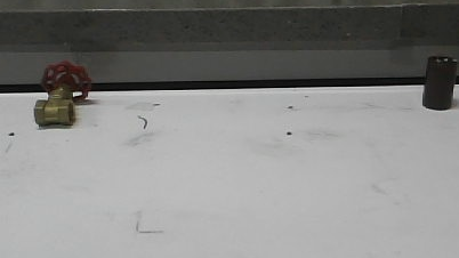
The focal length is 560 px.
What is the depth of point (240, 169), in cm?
48.6
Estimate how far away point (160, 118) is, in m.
0.590
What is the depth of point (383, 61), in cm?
65.6
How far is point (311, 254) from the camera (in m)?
0.378
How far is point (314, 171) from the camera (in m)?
0.480
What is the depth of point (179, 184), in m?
0.465
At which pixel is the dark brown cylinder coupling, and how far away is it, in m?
(439, 85), 0.578 m
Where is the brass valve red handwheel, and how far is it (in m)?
(67, 85), 0.602 m
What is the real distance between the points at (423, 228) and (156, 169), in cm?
22.6
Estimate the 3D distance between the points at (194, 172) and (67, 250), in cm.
13.3
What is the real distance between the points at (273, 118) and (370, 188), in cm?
16.4
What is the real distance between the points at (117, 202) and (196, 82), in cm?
26.0
